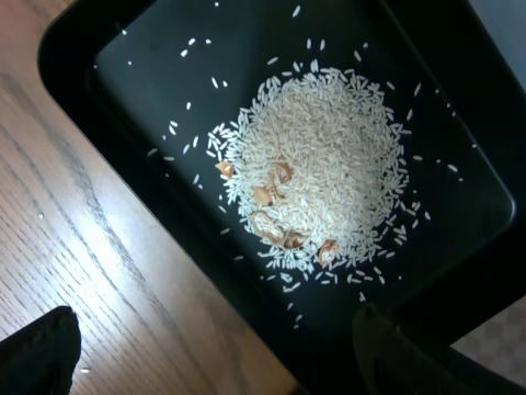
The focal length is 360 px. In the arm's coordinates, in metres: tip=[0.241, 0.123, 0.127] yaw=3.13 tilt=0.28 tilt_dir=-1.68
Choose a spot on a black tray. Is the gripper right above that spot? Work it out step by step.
Black tray: pixel (468, 262)
Where the gripper would land: (207, 214)
Error right in the picture: about 0.172 m
Error up in the picture: about -0.031 m
Picture right, in the arm's axes = (cos(yaw), sin(yaw)) = (cos(3.13), sin(3.13)) = (-1.000, 0.012)
Picture up, in the arm's axes = (-sin(yaw), cos(yaw)) = (-0.012, -1.000)
Move = error right * picture right + error up * picture up = 0.172 * (-1.000, 0.012) + (-0.031) * (-0.012, -1.000) = (-0.172, 0.033) m
Goal = tip + move = (0.241, 0.123) + (-0.172, 0.033) = (0.069, 0.156) m
Distance to move = sqrt((-0.172)^2 + 0.033^2) = 0.175 m
Lined up (within 0.02 m)? 0.175 >= 0.02, so no
